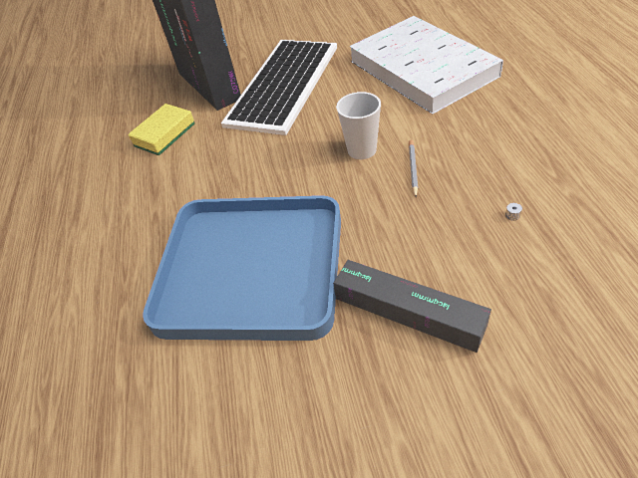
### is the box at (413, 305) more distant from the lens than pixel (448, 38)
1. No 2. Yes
1

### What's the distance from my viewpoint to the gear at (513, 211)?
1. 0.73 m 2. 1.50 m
1

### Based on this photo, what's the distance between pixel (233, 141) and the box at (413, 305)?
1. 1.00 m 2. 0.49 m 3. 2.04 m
2

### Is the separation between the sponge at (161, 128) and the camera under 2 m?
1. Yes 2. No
1

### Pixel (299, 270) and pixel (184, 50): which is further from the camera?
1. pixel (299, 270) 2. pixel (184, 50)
2

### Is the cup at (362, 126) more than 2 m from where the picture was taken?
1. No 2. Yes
1

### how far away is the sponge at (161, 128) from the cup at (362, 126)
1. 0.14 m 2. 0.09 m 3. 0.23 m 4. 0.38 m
4

